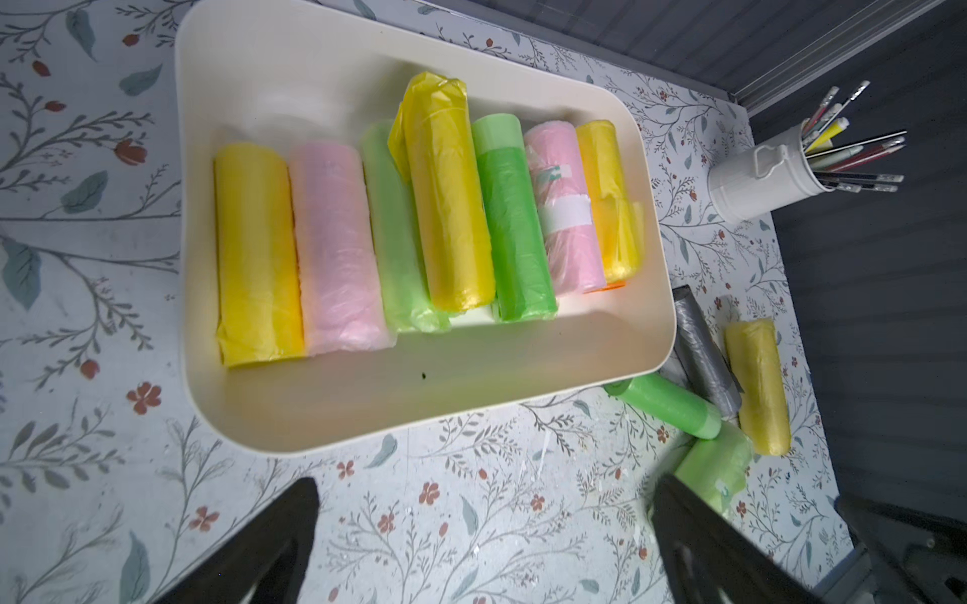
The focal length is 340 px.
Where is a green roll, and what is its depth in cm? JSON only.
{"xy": [525, 300], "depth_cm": 24.2}
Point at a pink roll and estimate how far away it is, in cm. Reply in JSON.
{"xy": [344, 321], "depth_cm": 21.5}
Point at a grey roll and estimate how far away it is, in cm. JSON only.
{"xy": [713, 380], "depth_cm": 39.0}
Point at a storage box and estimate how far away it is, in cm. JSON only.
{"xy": [290, 72], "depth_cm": 24.9}
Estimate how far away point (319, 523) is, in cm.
23.6
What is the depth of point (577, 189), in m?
0.270
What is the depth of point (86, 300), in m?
0.203
